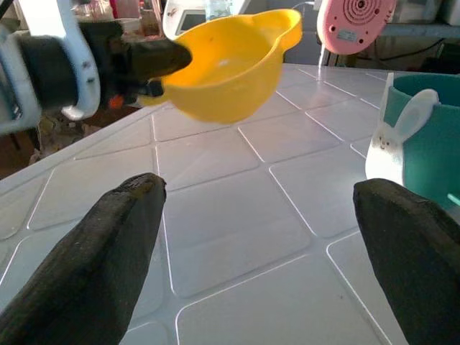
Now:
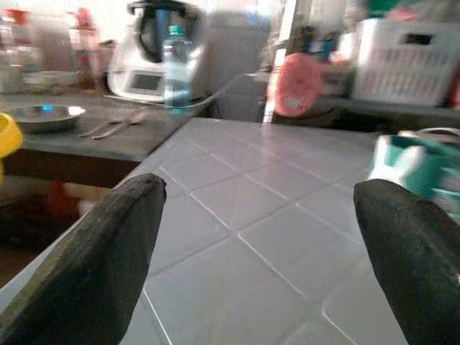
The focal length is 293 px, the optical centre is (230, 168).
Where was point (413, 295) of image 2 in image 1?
on the gripper
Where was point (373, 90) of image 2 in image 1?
out of view
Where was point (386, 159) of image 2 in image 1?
[386, 115]
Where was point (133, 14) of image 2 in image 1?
out of view
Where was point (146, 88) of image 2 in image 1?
hidden
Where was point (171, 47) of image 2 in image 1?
out of view
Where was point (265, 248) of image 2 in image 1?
[182, 220]
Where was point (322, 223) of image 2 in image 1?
[283, 198]
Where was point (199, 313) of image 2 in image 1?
hidden
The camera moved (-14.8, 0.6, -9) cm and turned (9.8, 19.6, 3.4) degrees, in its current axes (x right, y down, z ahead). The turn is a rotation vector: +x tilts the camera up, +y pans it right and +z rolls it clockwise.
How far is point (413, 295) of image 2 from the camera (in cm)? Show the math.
In image 1: it moves with the camera, so can't triangulate
Depth by eye ≈ 7.0 cm
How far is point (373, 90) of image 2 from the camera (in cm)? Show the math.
In image 1: out of view, so can't triangulate
Depth by eye ≈ 74.8 cm
